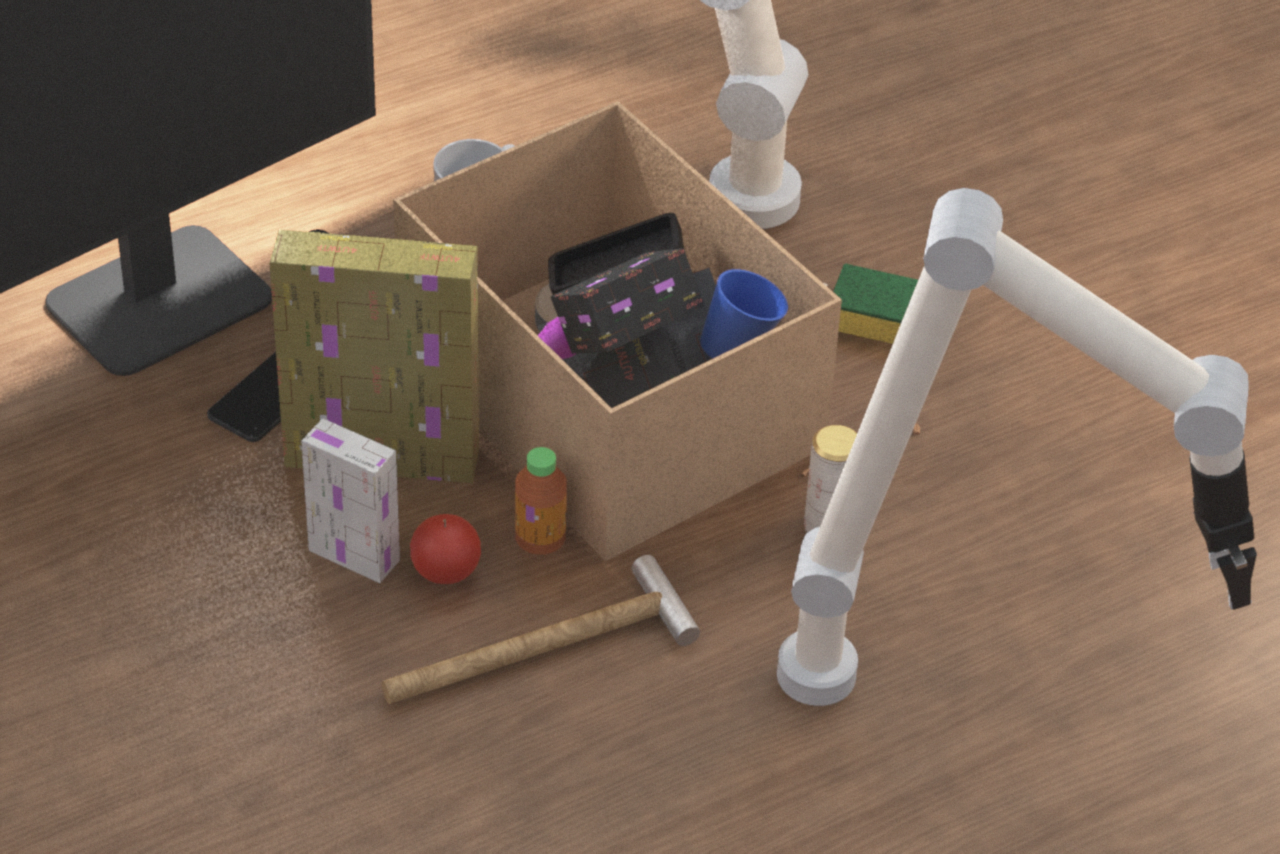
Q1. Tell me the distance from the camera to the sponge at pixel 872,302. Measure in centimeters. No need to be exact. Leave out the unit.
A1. 349

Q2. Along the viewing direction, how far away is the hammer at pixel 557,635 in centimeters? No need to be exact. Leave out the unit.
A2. 314

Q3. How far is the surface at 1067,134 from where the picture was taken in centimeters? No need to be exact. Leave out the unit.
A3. 377

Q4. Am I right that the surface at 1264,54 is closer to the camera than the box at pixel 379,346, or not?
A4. no

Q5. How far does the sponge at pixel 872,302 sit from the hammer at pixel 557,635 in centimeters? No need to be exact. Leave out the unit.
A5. 61

